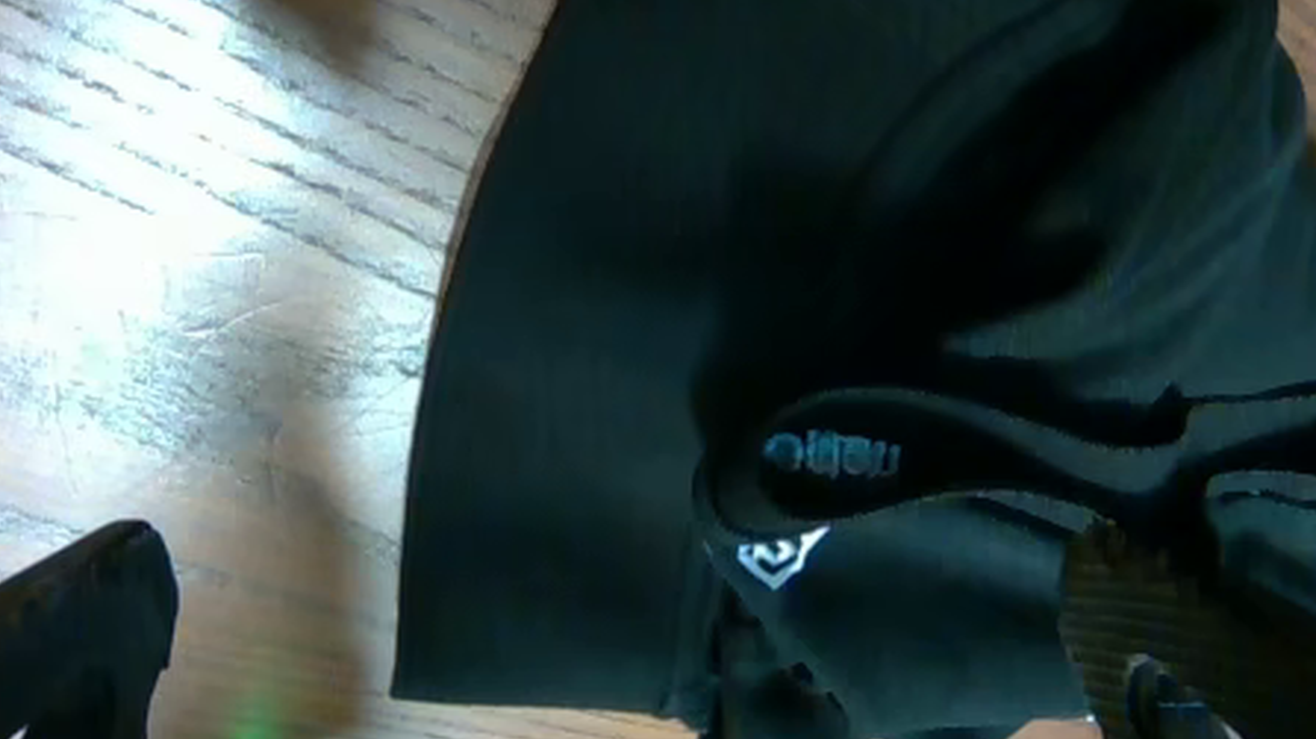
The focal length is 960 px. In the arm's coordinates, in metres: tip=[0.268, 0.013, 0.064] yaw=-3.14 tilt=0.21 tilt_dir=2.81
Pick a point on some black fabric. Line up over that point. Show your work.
Black fabric: pixel (902, 201)
Going straight down, the gripper lands at: (528, 210)
Offset right in the image ≈ 0.061 m
Offset up in the image ≈ 0.001 m
Image right, in the arm's axes = (cos(yaw), sin(yaw)) = (cos(-3.14), sin(-3.14)) = (-1.000, -0.002)
Image up, in the arm's axes = (-sin(yaw), cos(yaw)) = (0.002, -1.000)
Move = offset right × image right + offset up × image up = 0.061 × (-1.000, -0.002) + 0.001 × (0.002, -1.000) = (-0.061, -0.001) m
Goal = tip + move = (0.268, 0.013) + (-0.061, -0.001) = (0.207, 0.012) m
Distance to move = √((-0.061)² + (-0.001)²) = 0.061 m
Lined up before the move (within 0.02 m)? 0.061 ≥ 0.02, so no
